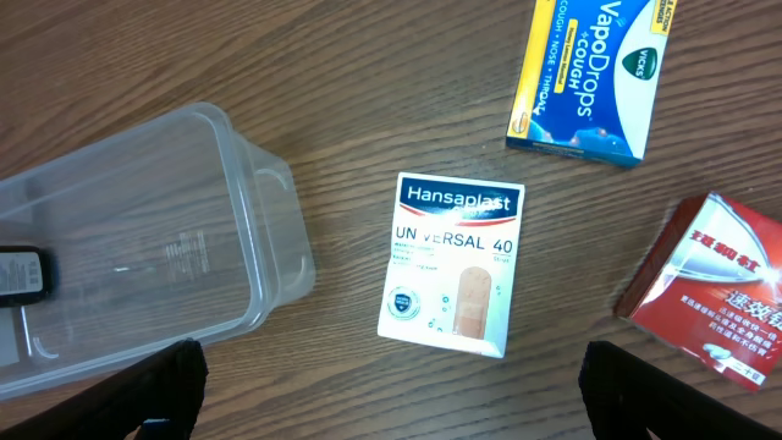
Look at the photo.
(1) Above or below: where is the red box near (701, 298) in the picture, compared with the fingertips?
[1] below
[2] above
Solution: [2]
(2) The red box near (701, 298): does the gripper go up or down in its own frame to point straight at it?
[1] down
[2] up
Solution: [1]
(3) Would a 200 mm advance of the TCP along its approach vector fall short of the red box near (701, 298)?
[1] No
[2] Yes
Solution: [1]
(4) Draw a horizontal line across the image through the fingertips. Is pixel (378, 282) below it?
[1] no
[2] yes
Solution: [1]
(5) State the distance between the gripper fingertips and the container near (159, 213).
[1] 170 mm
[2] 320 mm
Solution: [2]
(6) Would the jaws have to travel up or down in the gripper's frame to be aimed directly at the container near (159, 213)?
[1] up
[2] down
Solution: [2]
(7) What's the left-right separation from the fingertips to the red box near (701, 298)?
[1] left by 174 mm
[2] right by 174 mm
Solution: [2]
